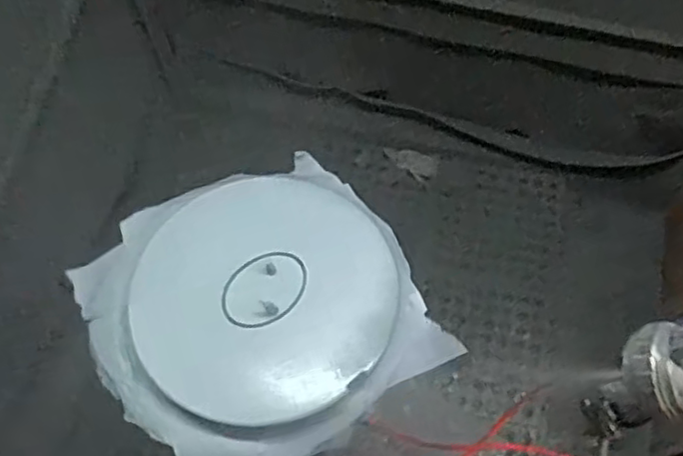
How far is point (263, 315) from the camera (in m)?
0.44
